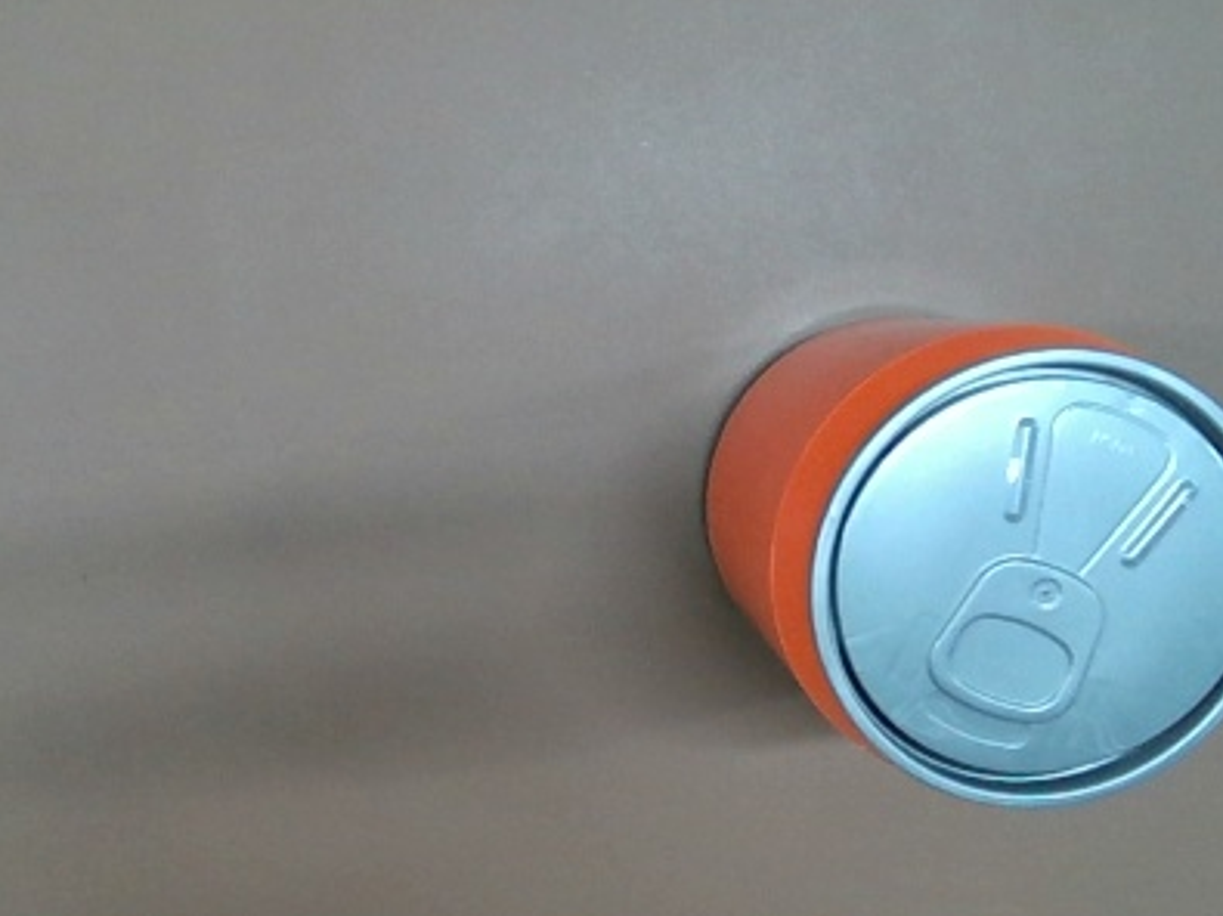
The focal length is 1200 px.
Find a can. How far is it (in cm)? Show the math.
Location: (1001, 540)
Edges: (874, 747), (1111, 340)
Size in pixels = sqrt((1111 - 874)^2 + (747 - 340)^2) = 471 px
Actual size ≈ 16.8 cm
Distance = focal length * actual size / size in pixels = 1200 * 16.8 / 471 = 42.8 cm
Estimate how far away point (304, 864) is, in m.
0.667
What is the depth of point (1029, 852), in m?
0.646
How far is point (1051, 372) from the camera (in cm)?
42.1
